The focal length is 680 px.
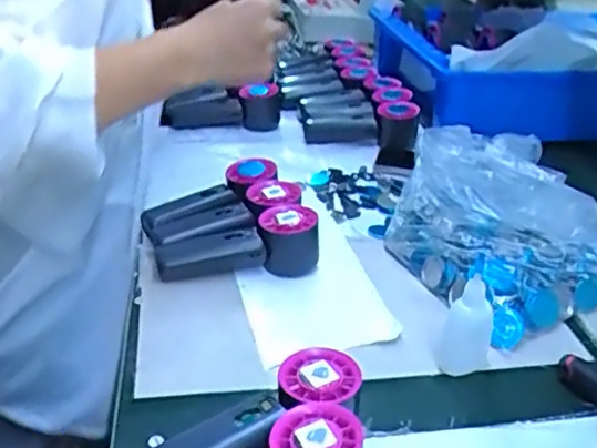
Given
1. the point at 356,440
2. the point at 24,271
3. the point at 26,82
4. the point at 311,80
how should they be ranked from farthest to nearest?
the point at 311,80, the point at 24,271, the point at 26,82, the point at 356,440

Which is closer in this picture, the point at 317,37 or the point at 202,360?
the point at 202,360

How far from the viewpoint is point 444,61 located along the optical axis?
39.73 inches

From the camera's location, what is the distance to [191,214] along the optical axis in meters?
0.72

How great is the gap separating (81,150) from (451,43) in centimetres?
62.4

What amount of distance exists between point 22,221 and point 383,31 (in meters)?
0.79

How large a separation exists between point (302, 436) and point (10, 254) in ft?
1.28

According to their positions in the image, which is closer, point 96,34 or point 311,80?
point 96,34

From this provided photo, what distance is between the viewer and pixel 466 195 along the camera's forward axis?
0.69 meters

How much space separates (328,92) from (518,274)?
0.58 metres

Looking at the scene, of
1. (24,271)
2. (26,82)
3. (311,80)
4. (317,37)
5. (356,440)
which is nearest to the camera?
(356,440)

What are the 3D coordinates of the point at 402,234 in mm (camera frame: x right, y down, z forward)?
(110, 11, 727)

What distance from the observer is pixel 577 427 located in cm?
51.0

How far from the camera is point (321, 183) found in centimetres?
87.5

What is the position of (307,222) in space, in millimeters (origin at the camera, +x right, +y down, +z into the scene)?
(9, -2, 657)

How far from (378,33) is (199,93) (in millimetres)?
403

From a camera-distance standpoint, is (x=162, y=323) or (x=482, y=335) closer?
(x=482, y=335)

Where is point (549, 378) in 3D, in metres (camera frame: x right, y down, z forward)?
(0.203, 0.125, 0.555)

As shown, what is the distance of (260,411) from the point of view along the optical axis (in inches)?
17.93

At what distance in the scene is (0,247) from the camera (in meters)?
0.66

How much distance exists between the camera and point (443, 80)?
1055mm

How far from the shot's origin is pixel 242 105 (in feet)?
3.34

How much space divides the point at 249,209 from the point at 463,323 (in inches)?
10.25
